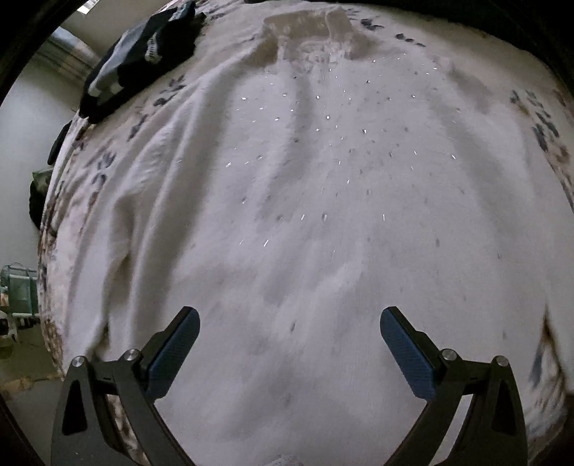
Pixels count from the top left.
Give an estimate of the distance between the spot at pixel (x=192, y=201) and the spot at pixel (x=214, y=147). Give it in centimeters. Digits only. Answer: 5.5
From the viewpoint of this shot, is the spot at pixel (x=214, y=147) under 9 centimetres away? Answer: no
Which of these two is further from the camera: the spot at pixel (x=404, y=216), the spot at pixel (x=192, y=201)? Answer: spot at pixel (x=192, y=201)
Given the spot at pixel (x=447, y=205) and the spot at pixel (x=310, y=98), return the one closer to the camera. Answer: spot at pixel (x=447, y=205)
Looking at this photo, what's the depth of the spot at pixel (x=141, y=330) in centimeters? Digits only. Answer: 17.3
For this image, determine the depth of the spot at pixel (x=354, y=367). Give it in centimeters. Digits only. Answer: 12.0
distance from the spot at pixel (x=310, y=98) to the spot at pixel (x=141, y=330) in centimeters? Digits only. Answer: 28.3
